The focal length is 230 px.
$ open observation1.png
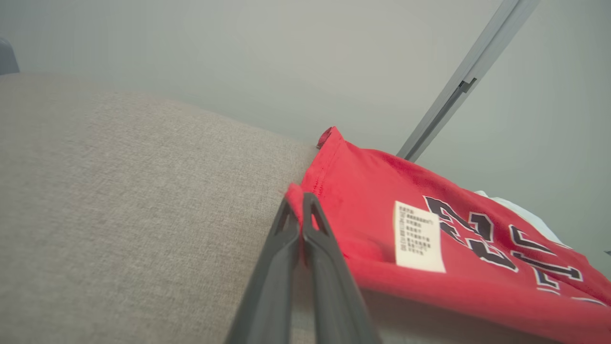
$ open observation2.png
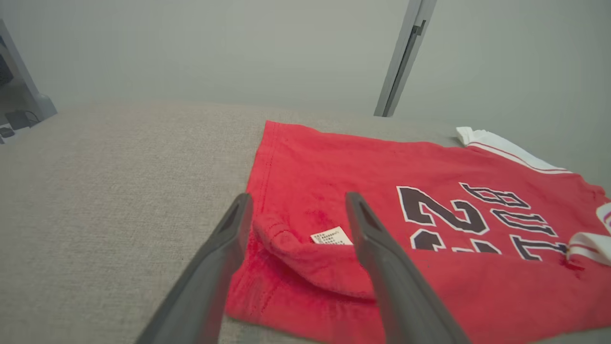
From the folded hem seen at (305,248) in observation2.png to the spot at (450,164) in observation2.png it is 22cm.
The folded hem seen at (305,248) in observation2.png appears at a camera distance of 15cm.
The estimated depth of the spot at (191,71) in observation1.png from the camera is 49cm.
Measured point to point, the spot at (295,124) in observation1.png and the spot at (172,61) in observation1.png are 29cm apart.
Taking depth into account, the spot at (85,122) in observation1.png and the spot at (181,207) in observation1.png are 13cm apart.
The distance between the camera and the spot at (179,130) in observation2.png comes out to 29cm.
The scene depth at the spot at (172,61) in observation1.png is 48cm.
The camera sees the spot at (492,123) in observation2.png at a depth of 74cm.
